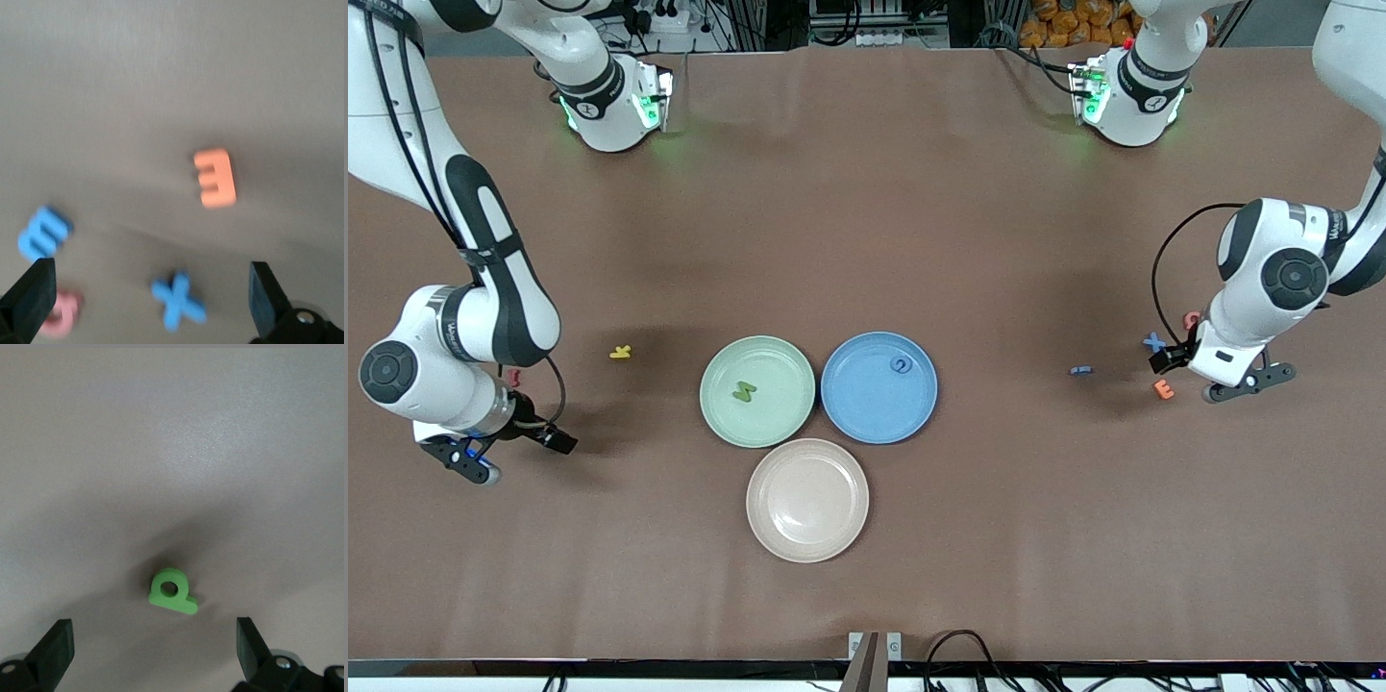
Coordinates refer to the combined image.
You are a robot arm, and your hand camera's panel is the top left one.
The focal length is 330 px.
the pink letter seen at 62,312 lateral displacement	0.067 meters left
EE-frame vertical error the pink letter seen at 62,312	0.054 meters down
